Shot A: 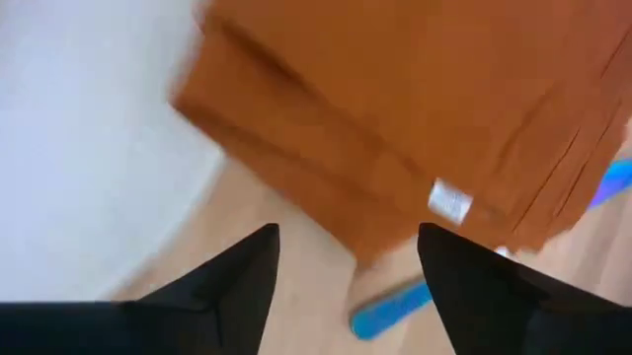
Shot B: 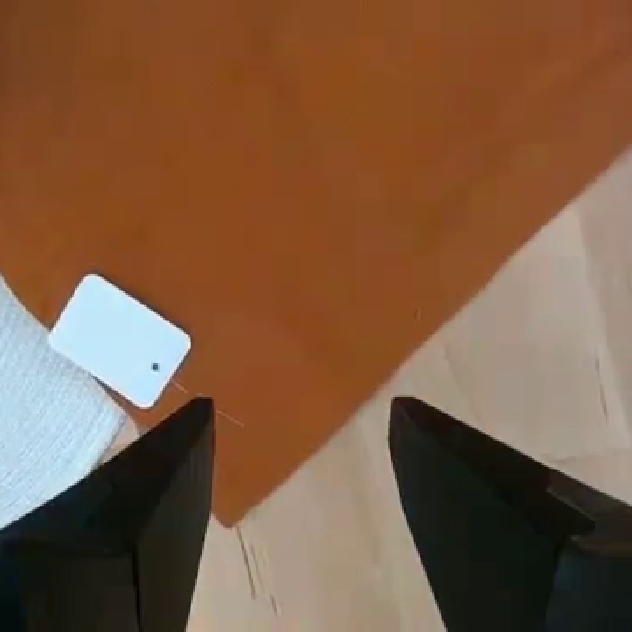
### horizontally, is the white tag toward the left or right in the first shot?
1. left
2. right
2.

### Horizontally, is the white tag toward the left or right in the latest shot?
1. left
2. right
1.

